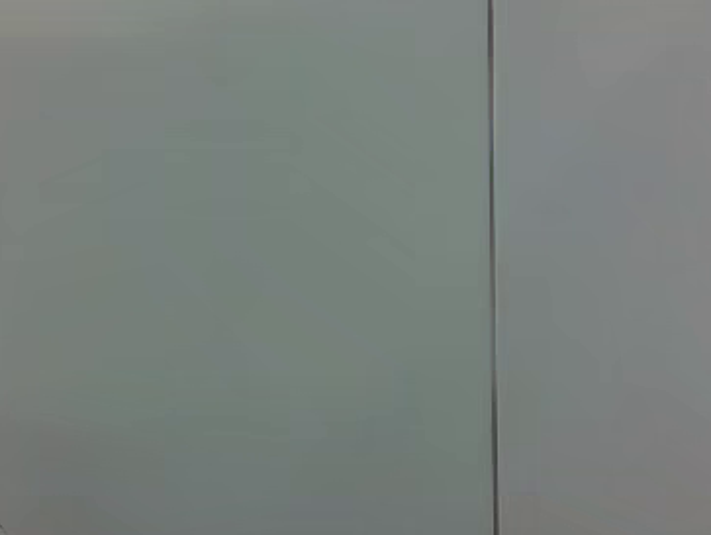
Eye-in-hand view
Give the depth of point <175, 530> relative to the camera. Approximately 75.2 cm.
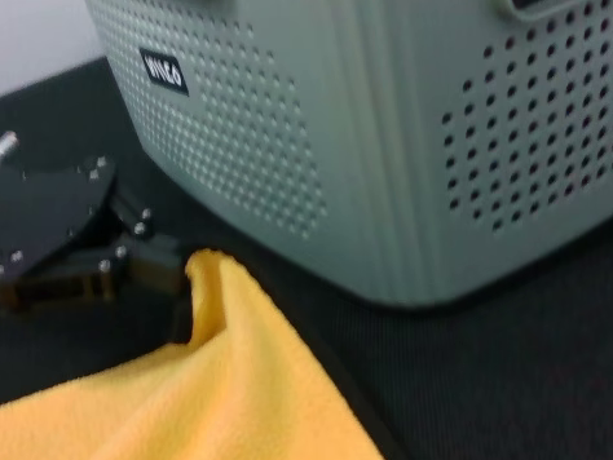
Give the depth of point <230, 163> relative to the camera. Approximately 39.2 cm.
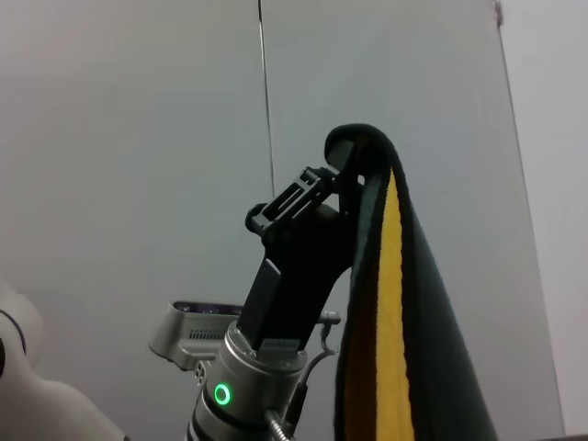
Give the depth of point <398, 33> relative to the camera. Approximately 84.9 cm.
